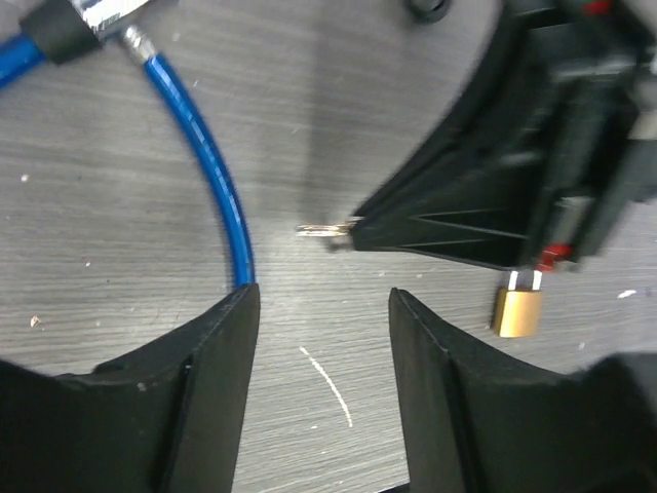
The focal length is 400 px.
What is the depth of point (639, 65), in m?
0.106
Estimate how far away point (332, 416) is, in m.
0.277
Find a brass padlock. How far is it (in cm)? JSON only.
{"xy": [518, 303], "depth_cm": 33.0}
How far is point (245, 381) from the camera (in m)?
0.126
